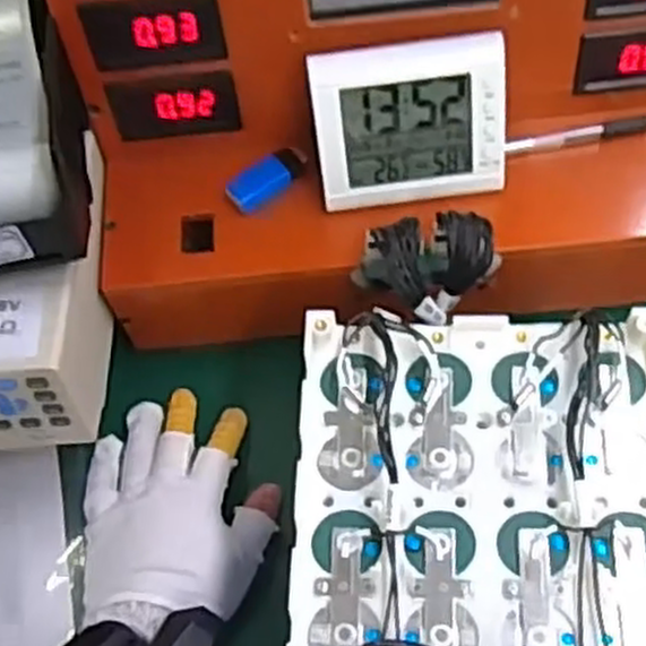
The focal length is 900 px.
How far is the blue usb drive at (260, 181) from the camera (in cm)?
57.3
